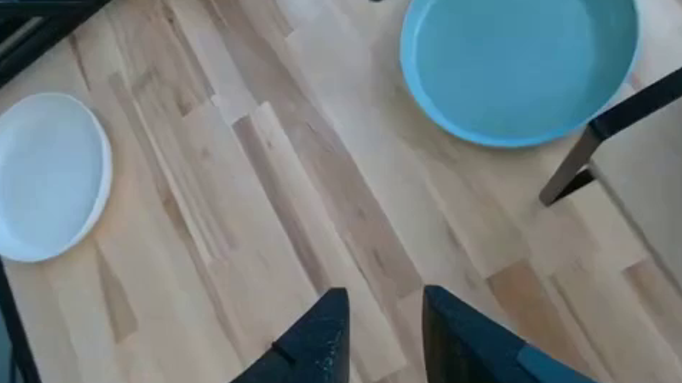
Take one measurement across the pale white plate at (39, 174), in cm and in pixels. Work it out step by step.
True size ~ 19.1 cm
Edges: (40, 93), (40, 260)
Size in the image = 260 - 93 = 167 px
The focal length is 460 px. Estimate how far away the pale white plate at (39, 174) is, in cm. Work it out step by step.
Depth = focal length * true size / size in the image = 460 * 19.1 / 167 = 52.6 cm
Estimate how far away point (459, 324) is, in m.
0.083
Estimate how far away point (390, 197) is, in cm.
41.2
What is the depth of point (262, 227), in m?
0.442
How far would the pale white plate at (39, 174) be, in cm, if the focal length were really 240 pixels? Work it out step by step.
Depth = focal length * true size / size in the image = 240 * 19.1 / 167 = 27.4 cm
